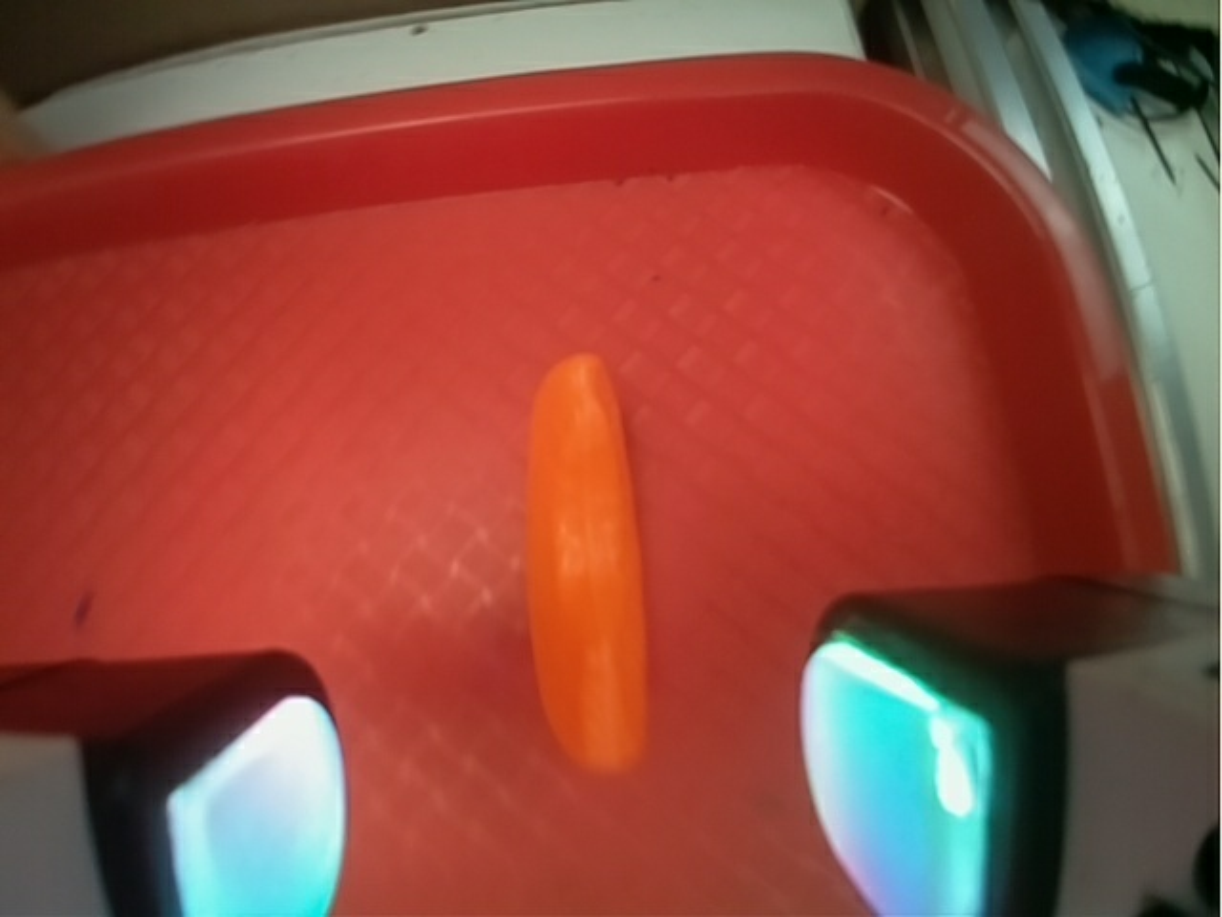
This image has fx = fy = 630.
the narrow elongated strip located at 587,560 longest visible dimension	6.8 cm
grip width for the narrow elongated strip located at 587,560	2.0 cm
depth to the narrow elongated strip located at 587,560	10.3 cm
